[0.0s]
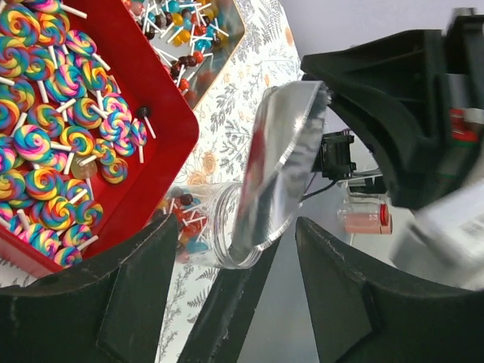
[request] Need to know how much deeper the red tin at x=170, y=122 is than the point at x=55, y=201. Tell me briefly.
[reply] 9.0 cm.
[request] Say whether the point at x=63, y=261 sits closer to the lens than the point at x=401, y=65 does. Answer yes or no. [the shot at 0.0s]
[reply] no
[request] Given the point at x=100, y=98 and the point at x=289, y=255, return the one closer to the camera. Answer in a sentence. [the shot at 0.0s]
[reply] It looks like the point at x=100, y=98 is nearer.
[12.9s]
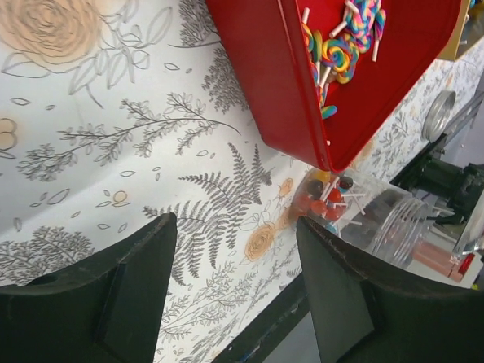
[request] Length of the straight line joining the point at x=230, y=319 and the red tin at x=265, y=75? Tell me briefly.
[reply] Close to 25.1 cm.
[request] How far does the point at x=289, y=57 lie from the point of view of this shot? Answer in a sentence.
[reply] I'd estimate 15.3 cm.
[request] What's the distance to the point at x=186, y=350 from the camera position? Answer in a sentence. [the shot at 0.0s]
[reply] Its depth is about 36.8 cm.
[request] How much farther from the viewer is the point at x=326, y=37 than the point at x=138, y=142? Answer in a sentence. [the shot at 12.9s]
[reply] That's about 6.9 cm.
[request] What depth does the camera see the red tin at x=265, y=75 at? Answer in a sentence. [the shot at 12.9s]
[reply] It's 17.8 cm away.
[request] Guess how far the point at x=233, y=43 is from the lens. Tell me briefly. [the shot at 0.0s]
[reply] Close to 41.6 cm.
